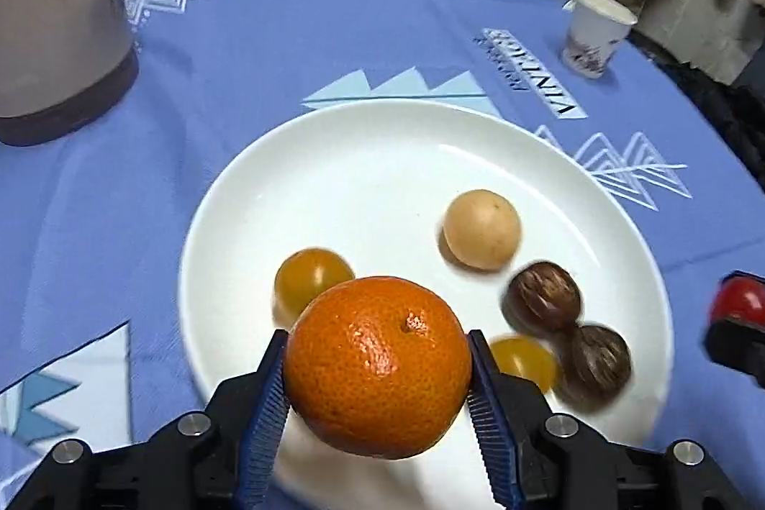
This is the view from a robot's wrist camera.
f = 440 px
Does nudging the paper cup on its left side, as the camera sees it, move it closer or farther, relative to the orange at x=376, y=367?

farther

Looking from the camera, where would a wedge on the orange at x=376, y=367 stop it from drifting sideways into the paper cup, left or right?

right

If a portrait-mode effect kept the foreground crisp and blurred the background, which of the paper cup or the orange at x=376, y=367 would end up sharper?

the orange

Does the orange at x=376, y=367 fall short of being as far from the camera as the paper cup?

yes

